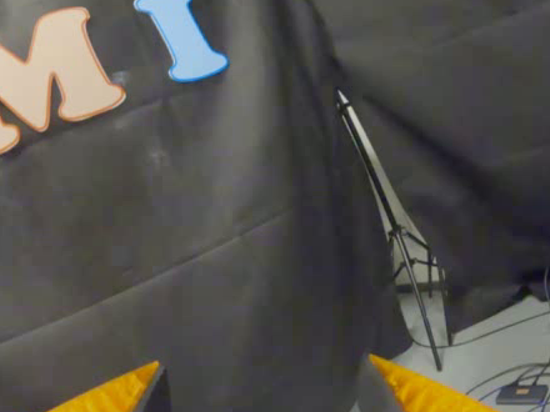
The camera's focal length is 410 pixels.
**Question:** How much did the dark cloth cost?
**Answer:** I can't tell the cloth's price from a photo.

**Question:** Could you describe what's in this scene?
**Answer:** A large dark cloth with creases fills most of the view, with colourful cut-out letters near the top left. A thin black stand shows through a gap in the cloth, with some cables on a pale surface at the lower right. Two yellow-orange gripper fingers poke in from the bottom edge.

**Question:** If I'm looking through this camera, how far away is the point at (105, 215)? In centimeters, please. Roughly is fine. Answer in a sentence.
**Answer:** The point at (105, 215) sits about 77 cm away.

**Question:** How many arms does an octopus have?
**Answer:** Eight.

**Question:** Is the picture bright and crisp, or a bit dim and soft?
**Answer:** A bit dim and soft.

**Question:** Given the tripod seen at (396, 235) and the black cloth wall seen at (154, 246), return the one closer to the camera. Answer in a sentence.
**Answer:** The black cloth wall is nearer the lens.

